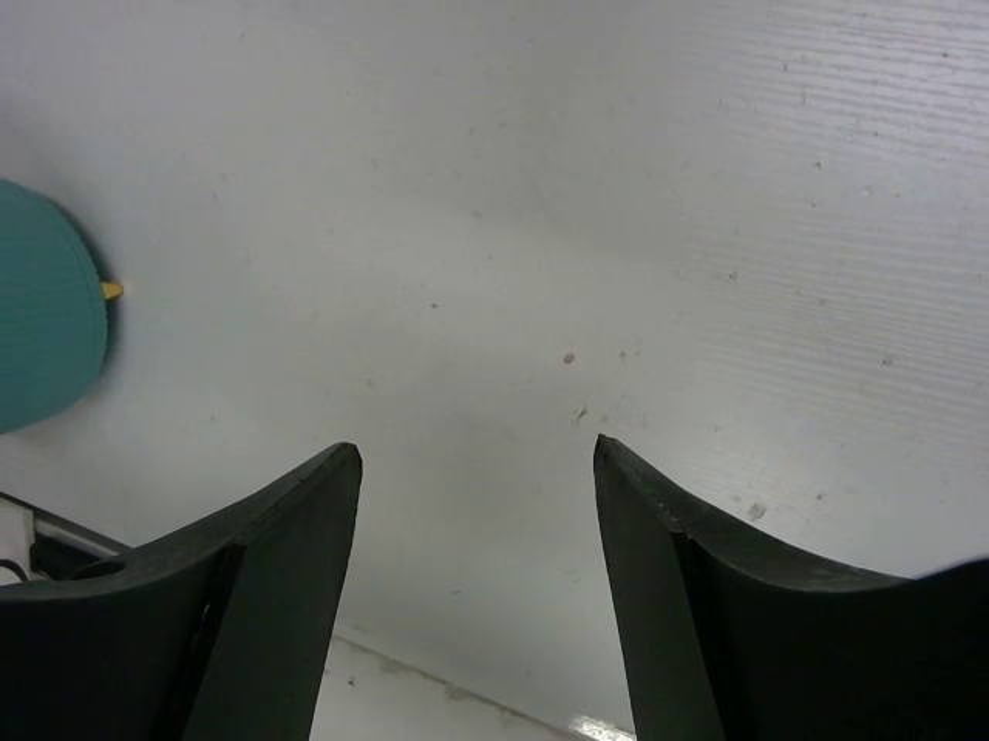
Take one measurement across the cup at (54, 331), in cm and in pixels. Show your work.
Physical size ≈ 11.7 cm
Edges: (54, 206), (54, 414)
Size in pixels = 414 − 206 = 208 px
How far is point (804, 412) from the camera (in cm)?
25.7
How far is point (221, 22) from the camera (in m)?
0.299
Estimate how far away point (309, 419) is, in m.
0.339
